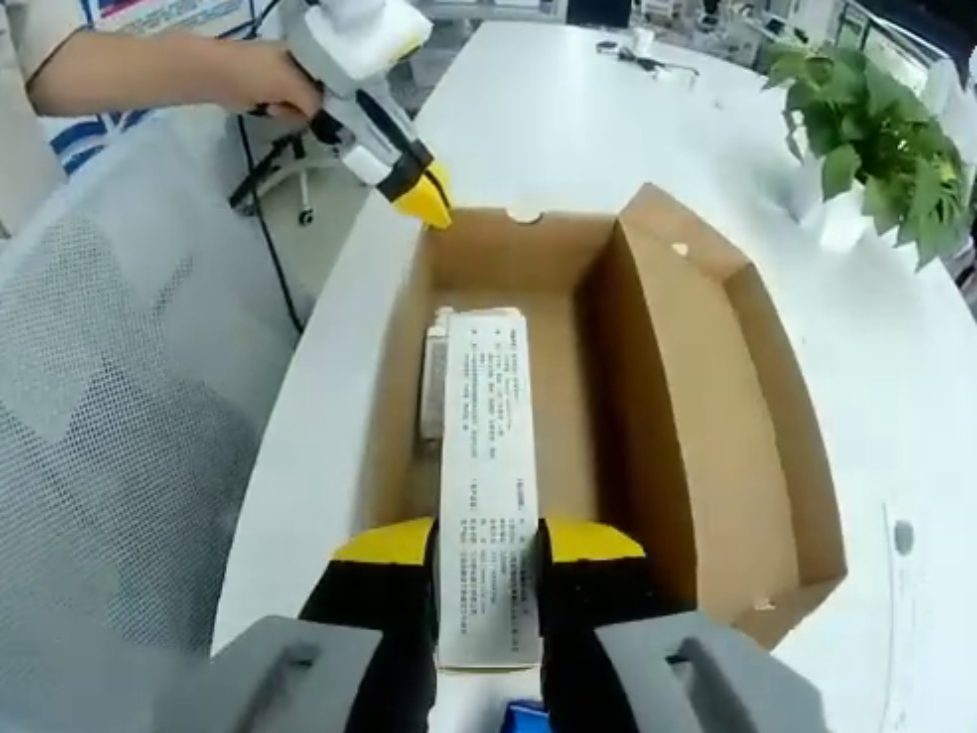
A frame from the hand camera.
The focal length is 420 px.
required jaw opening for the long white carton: 1.1 inches
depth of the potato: not visible
